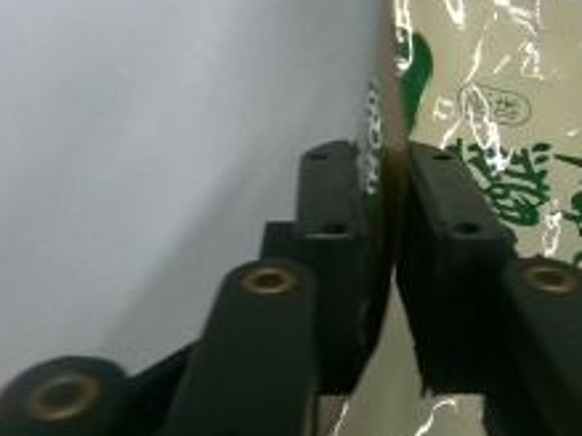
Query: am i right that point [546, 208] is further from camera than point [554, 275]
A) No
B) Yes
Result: B
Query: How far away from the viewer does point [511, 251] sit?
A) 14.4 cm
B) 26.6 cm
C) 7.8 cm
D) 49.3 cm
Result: C
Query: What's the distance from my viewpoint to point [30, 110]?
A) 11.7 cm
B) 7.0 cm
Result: A
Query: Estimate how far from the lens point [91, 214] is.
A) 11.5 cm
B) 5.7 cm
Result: A
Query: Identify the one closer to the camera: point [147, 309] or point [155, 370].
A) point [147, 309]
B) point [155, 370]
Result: B
